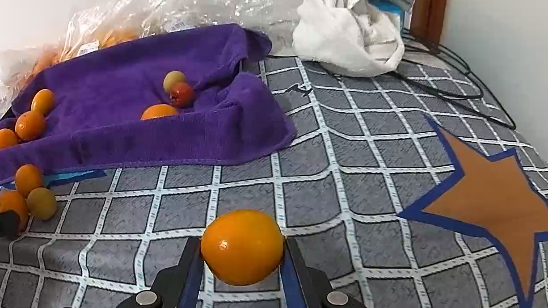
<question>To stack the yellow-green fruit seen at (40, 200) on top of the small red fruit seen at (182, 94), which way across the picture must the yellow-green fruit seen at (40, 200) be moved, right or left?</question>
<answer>right</answer>
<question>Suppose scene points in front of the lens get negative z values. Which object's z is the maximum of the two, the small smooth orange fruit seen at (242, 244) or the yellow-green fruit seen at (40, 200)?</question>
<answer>the small smooth orange fruit</answer>
